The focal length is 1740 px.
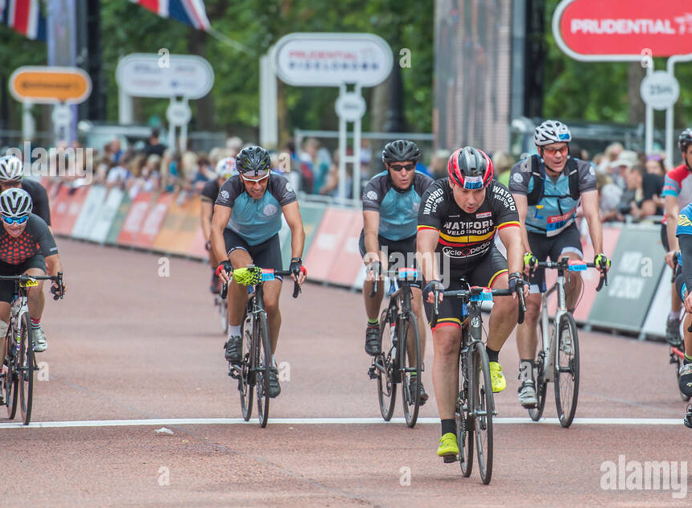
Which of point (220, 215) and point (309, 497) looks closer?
point (309, 497)

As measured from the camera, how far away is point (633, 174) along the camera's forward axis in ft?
66.9

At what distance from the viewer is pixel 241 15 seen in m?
52.3

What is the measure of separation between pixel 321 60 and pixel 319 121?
41.0m

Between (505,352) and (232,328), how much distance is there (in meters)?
5.29

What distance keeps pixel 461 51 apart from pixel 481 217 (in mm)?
19111

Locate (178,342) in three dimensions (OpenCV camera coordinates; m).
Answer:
(-1.69, 0.89, 17.53)

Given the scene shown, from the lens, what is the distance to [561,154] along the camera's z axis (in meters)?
12.2

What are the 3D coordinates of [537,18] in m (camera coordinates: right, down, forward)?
(3.08, -3.79, 27.96)

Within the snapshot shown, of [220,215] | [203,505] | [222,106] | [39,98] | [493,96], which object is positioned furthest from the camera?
[222,106]

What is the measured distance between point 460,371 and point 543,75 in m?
19.2

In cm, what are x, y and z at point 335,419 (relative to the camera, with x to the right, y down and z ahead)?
(-8, 116, 1220)

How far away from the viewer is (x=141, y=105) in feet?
197

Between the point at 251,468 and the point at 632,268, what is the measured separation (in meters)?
9.32

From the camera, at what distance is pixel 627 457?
34.1 ft

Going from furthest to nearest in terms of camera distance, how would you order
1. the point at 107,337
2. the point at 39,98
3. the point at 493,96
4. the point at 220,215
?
the point at 39,98, the point at 493,96, the point at 107,337, the point at 220,215

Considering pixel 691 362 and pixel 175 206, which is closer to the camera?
pixel 691 362

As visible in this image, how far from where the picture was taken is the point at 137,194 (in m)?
34.0

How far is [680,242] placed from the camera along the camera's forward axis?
981 centimetres

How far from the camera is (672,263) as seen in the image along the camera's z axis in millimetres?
11948

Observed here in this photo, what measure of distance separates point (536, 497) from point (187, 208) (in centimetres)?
2230

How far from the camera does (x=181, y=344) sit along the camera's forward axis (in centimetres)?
1731

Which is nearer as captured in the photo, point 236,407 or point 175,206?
point 236,407
